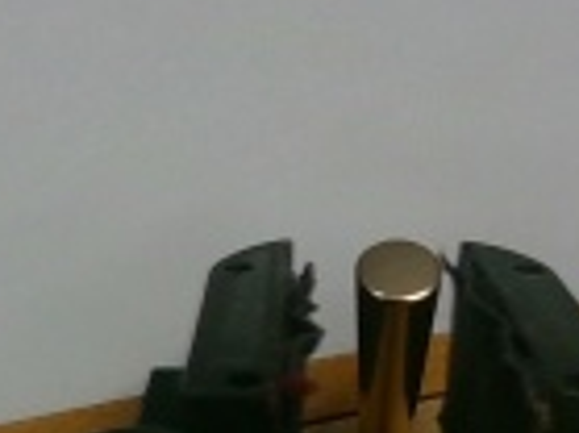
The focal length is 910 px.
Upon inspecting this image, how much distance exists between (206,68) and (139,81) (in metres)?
0.014

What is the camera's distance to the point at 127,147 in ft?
0.575

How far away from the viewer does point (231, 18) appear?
19.9 cm

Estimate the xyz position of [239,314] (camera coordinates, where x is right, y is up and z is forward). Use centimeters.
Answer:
(-0.5, -0.9, 8.5)

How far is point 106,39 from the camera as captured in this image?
0.195 m

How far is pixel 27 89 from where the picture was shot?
18.6cm

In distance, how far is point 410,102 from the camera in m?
0.182

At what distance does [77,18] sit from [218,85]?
3.8 cm

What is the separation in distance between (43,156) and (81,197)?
0.045ft

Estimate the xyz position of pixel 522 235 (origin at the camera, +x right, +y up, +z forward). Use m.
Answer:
(0.041, -0.004, 0.161)

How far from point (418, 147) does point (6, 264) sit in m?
0.079

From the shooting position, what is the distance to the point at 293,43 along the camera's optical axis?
19.3 centimetres

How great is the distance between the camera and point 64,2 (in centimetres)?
20.3

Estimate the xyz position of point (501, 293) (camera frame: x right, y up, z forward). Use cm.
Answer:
(2.0, -0.7, 8.6)

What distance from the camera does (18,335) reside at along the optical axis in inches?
5.87

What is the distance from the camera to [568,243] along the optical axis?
0.159m
